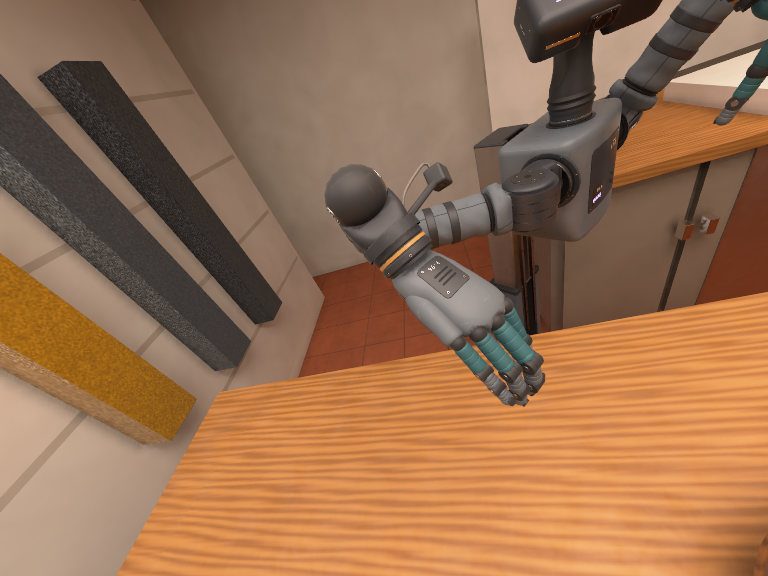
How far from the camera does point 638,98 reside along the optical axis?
0.58 metres

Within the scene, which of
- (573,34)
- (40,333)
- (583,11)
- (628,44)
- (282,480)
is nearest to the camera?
(583,11)

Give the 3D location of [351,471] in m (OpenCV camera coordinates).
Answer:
(-0.064, 0.363, 0.563)

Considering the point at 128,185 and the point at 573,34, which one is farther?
the point at 128,185

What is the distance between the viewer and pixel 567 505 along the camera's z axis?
16.52 inches

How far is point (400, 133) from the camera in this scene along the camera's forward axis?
7.558 ft

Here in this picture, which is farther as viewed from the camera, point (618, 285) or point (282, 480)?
point (618, 285)

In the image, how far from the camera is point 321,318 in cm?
257.6

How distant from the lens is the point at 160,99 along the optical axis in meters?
1.54

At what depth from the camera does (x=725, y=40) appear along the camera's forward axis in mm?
1523

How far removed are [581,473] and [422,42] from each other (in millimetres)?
2485

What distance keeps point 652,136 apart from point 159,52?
251.5 centimetres

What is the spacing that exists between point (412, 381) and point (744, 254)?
1.67 m

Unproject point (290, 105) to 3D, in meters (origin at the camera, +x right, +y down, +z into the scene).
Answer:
(-0.730, -1.425, 2.222)

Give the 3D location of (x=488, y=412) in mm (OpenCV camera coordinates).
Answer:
(205, 245, 559)

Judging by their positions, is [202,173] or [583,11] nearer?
[583,11]

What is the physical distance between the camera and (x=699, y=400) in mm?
460

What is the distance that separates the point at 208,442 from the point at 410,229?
0.82 m

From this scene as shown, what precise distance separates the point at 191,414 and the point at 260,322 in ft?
2.06

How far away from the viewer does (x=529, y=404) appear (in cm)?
54.4

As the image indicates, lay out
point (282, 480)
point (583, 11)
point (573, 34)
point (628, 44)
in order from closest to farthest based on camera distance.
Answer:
1. point (583, 11)
2. point (573, 34)
3. point (282, 480)
4. point (628, 44)

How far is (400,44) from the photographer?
1.97 metres

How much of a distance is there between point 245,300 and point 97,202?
80.0cm
